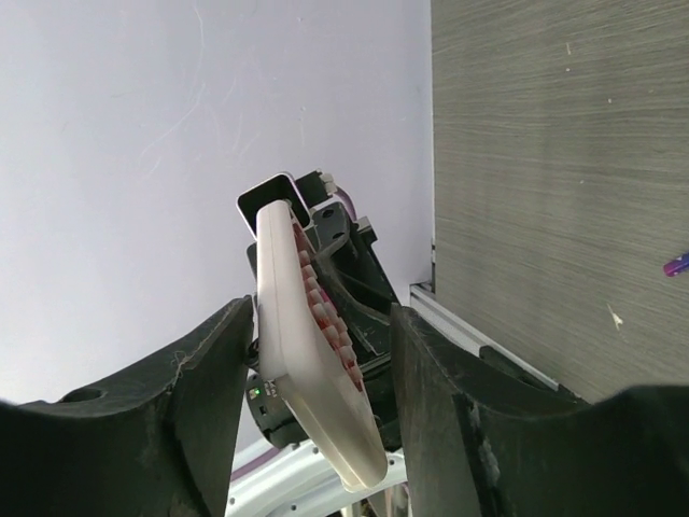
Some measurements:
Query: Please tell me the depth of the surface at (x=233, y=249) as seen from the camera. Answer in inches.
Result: 27.2 in
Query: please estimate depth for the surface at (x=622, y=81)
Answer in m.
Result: 0.376 m
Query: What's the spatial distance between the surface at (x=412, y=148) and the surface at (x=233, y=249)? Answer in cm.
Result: 32.2 cm
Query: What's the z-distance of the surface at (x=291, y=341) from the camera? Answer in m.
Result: 0.125 m
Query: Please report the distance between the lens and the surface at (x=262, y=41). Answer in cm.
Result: 62.8 cm
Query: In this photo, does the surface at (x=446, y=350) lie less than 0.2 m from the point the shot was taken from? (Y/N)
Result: Y
